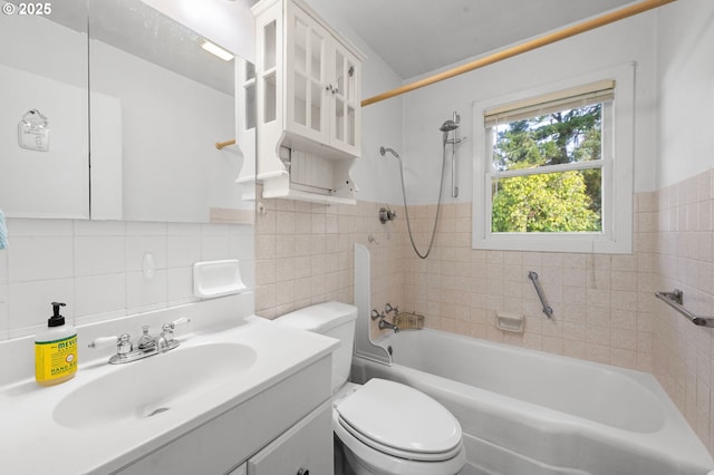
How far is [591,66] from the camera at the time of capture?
1.70 m

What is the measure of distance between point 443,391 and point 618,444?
0.64 m

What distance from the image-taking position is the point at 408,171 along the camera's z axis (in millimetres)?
2348

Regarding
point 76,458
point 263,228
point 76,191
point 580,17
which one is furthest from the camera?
point 580,17

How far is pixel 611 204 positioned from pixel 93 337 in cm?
246

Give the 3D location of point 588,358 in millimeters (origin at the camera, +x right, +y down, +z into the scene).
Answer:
(1391, 727, 1709)

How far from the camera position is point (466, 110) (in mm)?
2084

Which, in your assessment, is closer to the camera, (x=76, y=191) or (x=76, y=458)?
(x=76, y=458)

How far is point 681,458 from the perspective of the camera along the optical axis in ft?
3.24

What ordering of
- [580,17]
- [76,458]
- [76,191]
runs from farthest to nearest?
[580,17] → [76,191] → [76,458]

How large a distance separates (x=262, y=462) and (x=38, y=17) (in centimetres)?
125

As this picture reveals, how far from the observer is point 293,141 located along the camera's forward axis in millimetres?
1272

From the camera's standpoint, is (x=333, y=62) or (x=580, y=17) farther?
(x=580, y=17)

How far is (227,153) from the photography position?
1.14 m

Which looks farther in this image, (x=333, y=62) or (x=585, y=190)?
(x=585, y=190)

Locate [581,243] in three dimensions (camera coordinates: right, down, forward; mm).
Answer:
(1364, 37, 1727)

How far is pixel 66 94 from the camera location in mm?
767

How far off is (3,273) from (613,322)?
2557 millimetres

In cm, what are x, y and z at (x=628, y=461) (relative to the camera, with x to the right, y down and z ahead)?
(100, 82, 104)

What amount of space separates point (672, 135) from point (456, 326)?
62.0 inches

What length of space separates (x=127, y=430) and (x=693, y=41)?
7.19 feet

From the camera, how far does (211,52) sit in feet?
3.60

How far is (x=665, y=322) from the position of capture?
1389 mm
